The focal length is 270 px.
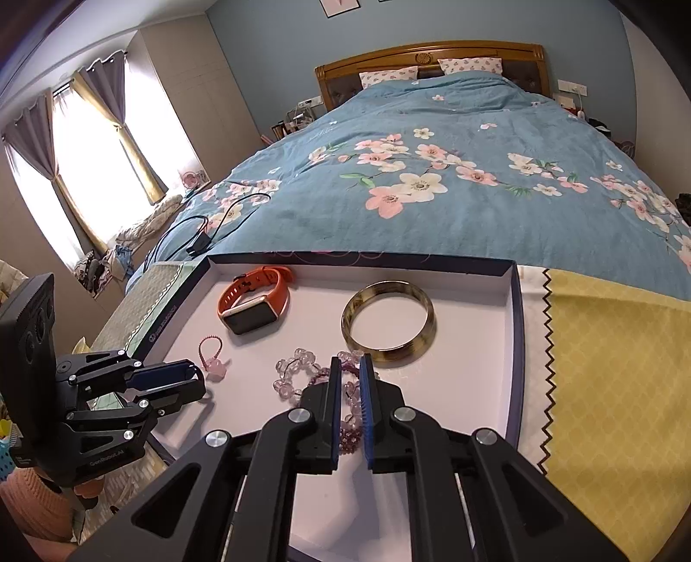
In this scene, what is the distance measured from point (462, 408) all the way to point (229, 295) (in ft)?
0.70

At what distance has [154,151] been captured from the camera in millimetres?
1682

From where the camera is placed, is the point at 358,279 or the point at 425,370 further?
the point at 358,279

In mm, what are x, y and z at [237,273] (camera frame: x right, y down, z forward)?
(-118, -28, 268)

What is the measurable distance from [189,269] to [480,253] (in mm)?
397

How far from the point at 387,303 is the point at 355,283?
32 mm

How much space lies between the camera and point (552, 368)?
11.9cm

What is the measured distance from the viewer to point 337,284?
215mm

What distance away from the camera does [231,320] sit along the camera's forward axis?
198 mm

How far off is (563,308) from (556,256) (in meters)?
0.18

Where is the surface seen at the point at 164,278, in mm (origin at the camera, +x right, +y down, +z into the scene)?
(-293, -34, 353)

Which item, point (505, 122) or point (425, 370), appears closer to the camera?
point (425, 370)

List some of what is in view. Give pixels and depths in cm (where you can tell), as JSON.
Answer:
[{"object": "tray", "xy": [470, 346], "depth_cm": 14.9}, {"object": "purple band", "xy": [318, 381]}]

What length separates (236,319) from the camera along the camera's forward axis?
7.85 inches

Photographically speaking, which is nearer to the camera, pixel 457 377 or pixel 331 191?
pixel 457 377

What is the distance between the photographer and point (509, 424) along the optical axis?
95 mm

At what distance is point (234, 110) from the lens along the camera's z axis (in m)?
2.03

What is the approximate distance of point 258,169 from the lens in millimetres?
984
